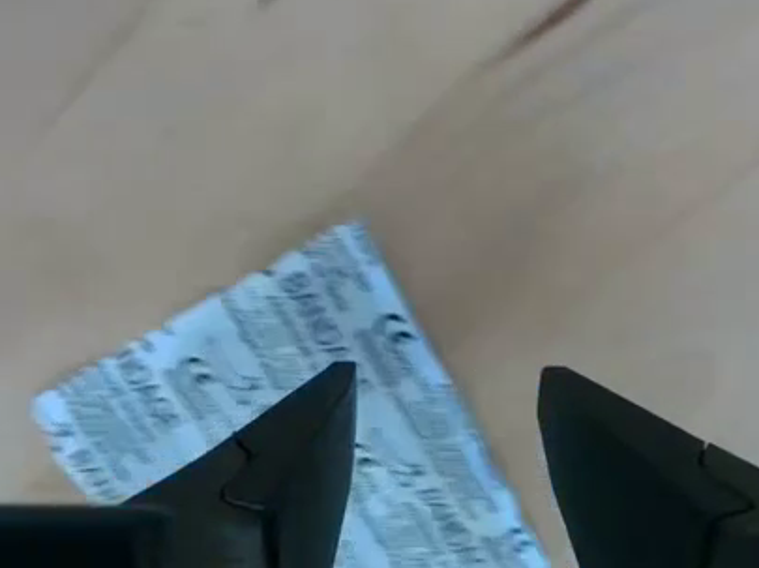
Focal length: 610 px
Give the along-axis distance from the fingertip plane to the white printed bandage packet. I need it in centimetres.
1.0 centimetres
Are you pointing at the white printed bandage packet closely enough that the miss is under 2 centimetres?
(A) Yes (B) No
(B)
